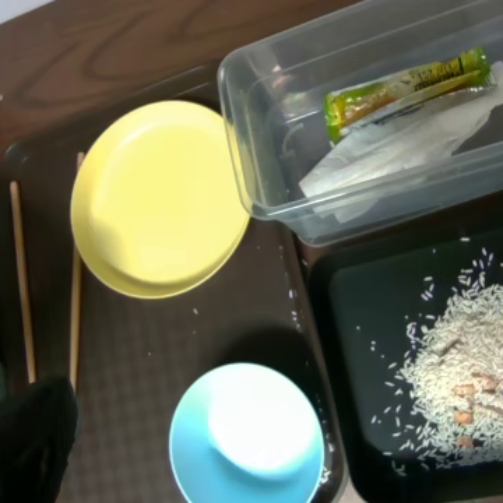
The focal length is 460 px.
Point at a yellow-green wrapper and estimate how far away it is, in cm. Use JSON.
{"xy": [417, 84], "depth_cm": 36.3}
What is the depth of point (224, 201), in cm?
41.5
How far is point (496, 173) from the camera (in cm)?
30.9
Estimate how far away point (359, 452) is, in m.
0.35
